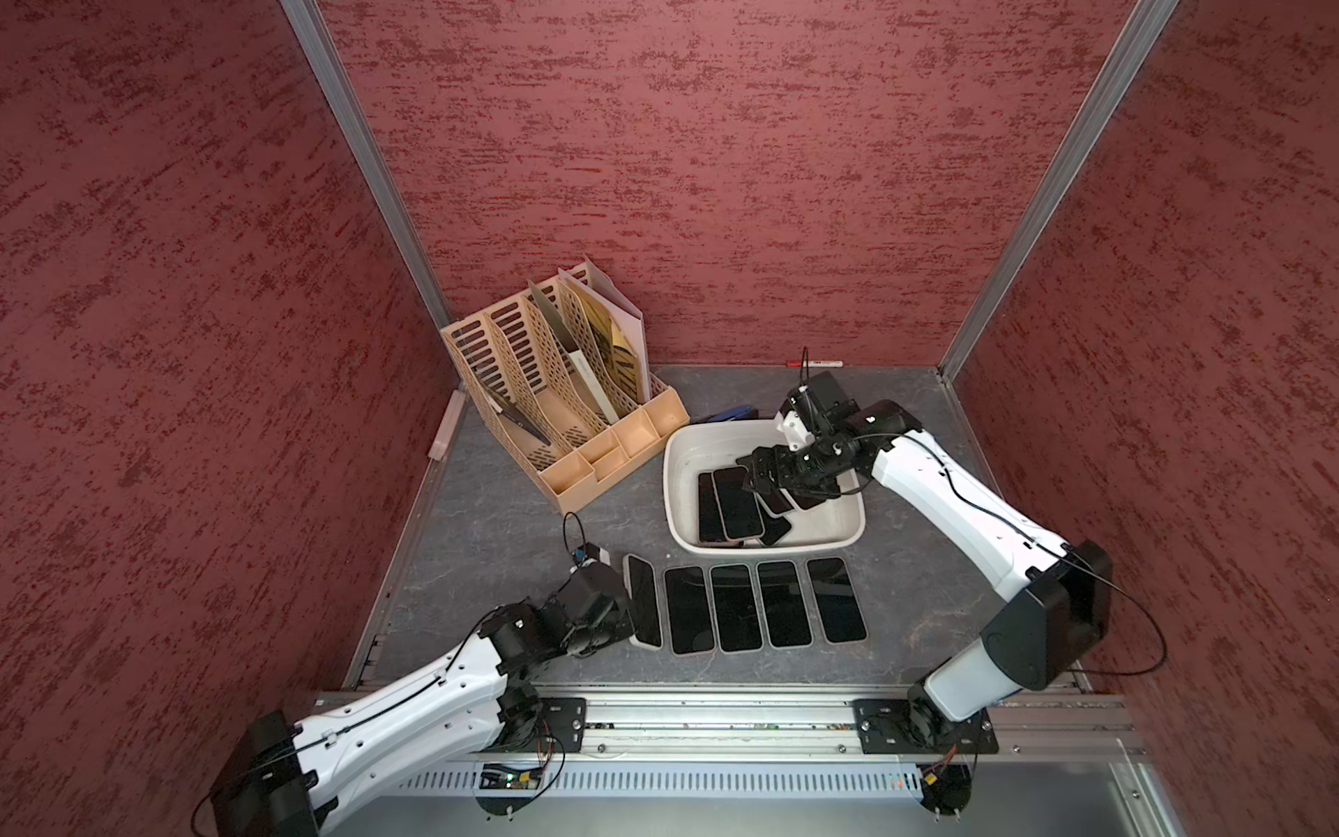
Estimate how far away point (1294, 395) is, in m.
0.56
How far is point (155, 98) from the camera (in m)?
0.53
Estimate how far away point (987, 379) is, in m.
1.13
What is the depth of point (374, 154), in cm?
85.6
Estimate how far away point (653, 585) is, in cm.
88.9
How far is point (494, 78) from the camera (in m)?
0.79
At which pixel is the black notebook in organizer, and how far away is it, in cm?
(510, 409), 112.5 cm
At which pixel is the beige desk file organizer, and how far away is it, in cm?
(548, 361), 107.4 cm
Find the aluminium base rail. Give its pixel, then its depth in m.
(629, 745), 0.748 m
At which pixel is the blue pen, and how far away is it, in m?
(744, 411), 1.124 m
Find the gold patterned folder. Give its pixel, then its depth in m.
(623, 343), 0.927 m
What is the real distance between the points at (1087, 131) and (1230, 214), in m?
0.29
